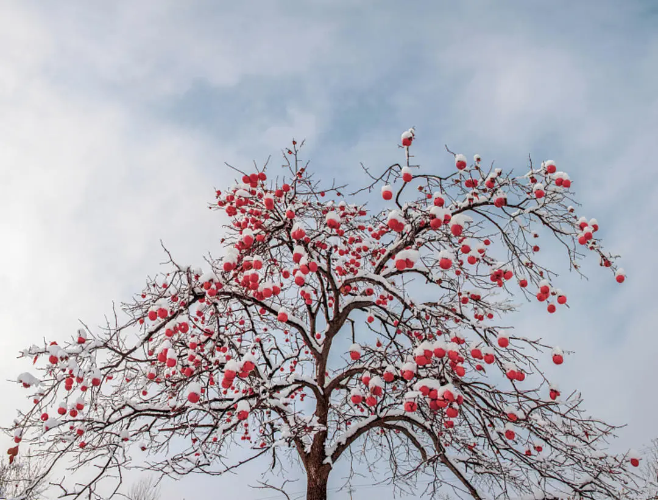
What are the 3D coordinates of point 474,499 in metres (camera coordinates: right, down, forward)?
(2.20, 3.76, 6.02)

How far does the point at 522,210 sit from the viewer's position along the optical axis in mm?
5652

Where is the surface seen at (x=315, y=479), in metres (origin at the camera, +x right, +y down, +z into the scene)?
(-0.21, 3.50, 6.10)

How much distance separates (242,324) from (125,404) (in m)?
2.27

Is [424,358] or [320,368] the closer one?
[424,358]

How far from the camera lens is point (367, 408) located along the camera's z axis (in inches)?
279

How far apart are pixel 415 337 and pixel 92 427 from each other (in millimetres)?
5304

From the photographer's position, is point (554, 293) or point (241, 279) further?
point (241, 279)

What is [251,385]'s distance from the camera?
5641 millimetres

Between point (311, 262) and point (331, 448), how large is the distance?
11.3ft

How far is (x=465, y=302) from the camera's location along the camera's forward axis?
521 cm

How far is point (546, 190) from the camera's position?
5164mm

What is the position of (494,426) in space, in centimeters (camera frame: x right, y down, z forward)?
(217, 231, 524)

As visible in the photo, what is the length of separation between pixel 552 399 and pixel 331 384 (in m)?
3.33

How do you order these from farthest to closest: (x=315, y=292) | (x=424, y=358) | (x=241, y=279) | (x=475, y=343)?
(x=315, y=292)
(x=241, y=279)
(x=475, y=343)
(x=424, y=358)

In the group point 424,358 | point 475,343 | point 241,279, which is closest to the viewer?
point 424,358

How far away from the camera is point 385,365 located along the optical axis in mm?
6098

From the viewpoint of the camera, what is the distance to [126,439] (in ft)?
20.1

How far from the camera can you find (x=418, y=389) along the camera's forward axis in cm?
383

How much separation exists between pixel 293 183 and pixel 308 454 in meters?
4.30

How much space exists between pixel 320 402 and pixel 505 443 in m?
2.80

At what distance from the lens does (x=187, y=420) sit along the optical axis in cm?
596

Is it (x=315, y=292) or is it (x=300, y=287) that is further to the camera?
(x=315, y=292)
